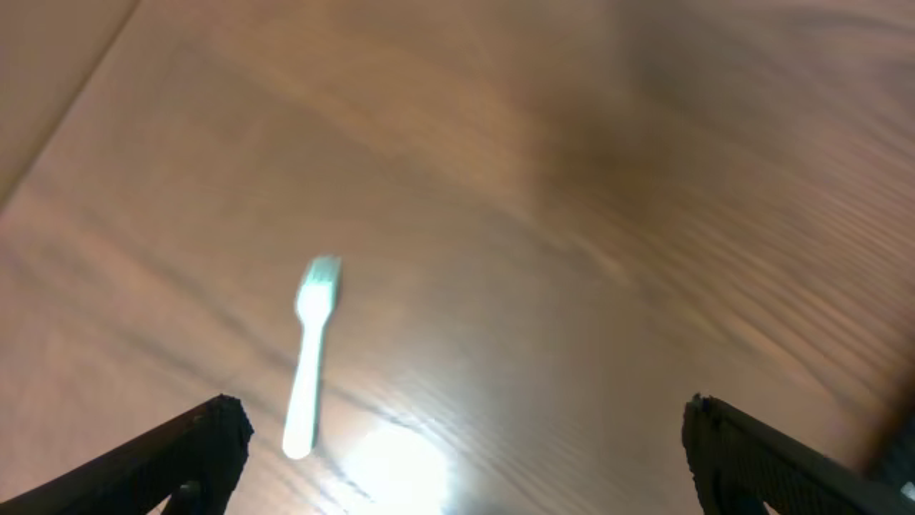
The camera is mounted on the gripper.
Given the fingertips' 40cm straight-line range, does the white utensil handle at (x=303, y=399) lie out of range? Answer: nope
Which side of the jaws is the white fork at (x=316, y=295) on in the picture, left or right? Answer: left
Toward the white fork at (x=316, y=295), does the white utensil handle at (x=303, y=399) need to move up or down in the image? Answer: up
Does moving the gripper forward 10cm result in the fingertips stopping short of the white fork at (x=316, y=295)? Answer: yep
